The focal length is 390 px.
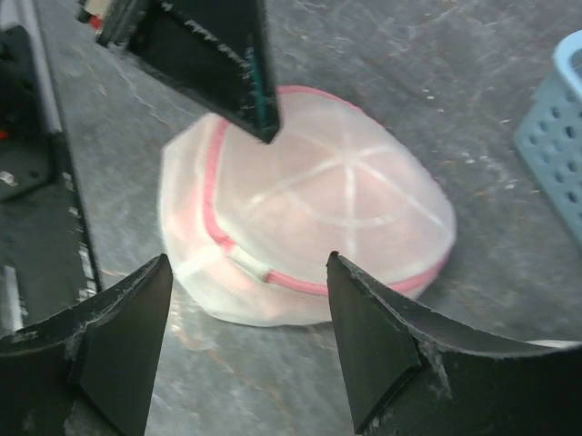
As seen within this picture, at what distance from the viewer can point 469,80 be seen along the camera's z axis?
1.056 feet

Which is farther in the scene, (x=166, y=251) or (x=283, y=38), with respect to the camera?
(x=283, y=38)

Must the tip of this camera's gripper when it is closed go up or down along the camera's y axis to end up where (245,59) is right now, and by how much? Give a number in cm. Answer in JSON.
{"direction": "up", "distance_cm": 8.3}

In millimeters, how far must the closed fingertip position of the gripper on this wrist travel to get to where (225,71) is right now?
80

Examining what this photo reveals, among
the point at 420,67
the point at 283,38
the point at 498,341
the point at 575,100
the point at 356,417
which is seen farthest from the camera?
the point at 283,38

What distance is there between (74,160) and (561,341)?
14.52 inches

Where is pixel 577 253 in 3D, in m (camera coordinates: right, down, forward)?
(0.183, 0.023, 0.270)

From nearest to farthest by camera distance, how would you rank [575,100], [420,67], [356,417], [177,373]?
1. [356,417]
2. [575,100]
3. [177,373]
4. [420,67]

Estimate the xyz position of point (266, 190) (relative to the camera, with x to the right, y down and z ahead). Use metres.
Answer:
(-0.015, -0.016, 0.227)

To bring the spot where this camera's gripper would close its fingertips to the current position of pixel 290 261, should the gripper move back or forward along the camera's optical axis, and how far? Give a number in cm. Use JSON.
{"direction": "forward", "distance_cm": 6.6}

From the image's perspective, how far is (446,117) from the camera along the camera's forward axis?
0.31 meters

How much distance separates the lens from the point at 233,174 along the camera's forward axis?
0.781 ft

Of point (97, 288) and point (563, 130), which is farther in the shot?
point (97, 288)

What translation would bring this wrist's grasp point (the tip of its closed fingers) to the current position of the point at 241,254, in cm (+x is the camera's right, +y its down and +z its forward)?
(-1.2, 0.3, 7.1)

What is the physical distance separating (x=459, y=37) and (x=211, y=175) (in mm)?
242

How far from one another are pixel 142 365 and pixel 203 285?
6.10 inches

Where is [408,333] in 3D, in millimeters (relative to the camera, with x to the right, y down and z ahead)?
(23, 23, 79)

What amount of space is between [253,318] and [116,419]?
170mm

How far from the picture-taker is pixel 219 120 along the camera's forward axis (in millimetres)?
262

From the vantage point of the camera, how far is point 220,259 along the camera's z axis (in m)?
0.25

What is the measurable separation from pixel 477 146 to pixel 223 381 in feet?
0.81

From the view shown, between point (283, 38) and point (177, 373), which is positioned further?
point (283, 38)

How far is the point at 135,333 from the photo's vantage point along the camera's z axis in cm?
9.9

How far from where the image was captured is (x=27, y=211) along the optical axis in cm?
30.8

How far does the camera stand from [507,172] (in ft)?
0.96

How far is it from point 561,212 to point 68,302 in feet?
1.15

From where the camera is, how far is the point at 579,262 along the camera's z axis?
0.27 metres
